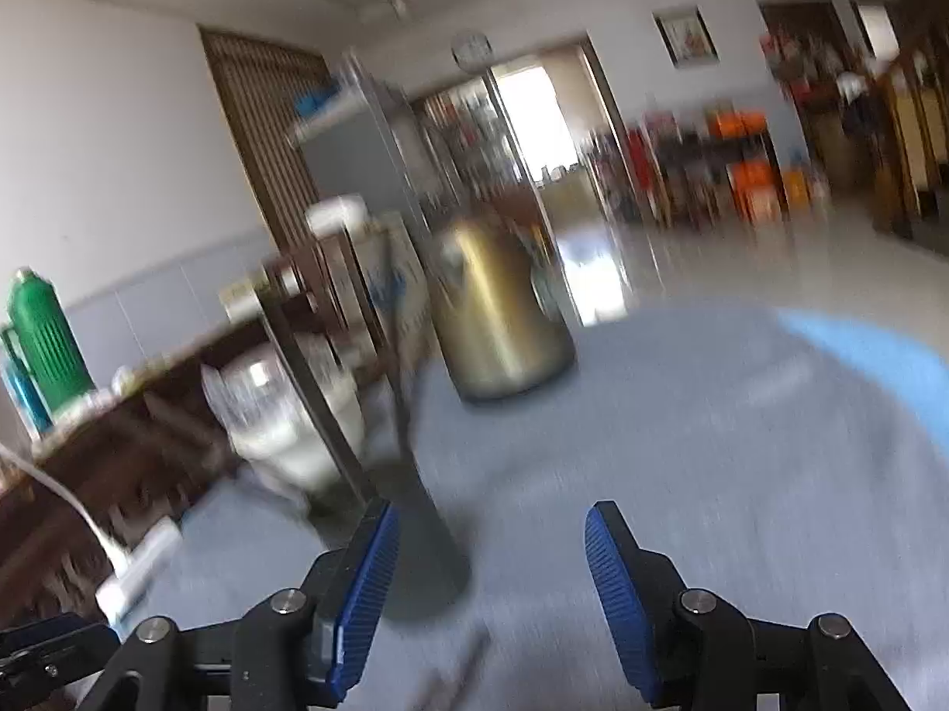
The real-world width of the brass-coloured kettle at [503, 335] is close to 5 inches.
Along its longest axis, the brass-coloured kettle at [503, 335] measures 8 inches.
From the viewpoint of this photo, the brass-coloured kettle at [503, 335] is 20 inches away.
